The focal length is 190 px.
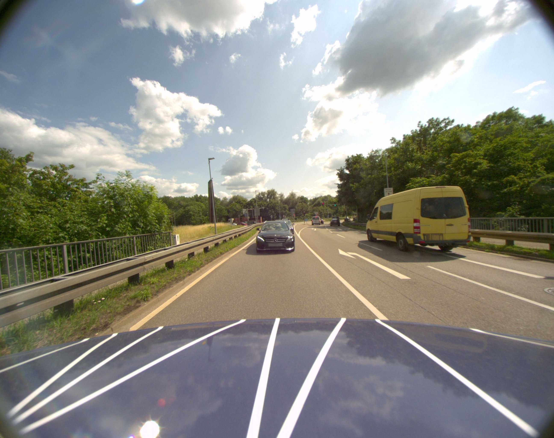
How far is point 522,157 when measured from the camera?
16774mm

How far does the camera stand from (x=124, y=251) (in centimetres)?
809

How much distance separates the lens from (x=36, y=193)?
9.17 m

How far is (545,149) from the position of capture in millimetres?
14486

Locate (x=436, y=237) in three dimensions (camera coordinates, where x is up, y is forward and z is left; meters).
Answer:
(-0.56, 6.69, -5.44)

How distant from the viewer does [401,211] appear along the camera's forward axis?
27.8 feet

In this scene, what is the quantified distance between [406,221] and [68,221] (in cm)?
1210

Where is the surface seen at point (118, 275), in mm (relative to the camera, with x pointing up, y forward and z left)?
(-947, 3390, 2789)

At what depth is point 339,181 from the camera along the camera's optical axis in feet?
134

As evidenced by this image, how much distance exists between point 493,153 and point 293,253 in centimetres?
1940

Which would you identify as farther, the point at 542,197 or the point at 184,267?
the point at 542,197

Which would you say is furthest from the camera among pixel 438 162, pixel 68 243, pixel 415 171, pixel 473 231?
pixel 415 171

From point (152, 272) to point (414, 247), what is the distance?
8.79 meters

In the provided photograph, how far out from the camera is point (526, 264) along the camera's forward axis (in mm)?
6438

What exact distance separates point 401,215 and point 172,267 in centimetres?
906

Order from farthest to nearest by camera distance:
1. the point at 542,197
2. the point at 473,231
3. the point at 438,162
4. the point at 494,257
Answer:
1. the point at 438,162
2. the point at 542,197
3. the point at 494,257
4. the point at 473,231

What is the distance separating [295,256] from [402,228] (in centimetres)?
474

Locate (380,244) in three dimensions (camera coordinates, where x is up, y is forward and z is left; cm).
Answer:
(-130, 1094, -574)

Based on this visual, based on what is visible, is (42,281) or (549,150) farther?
(549,150)

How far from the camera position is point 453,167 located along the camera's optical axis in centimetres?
1535

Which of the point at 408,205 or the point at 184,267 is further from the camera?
the point at 408,205

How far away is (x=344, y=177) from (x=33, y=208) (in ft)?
130

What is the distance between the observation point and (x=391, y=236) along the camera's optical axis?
9273 millimetres
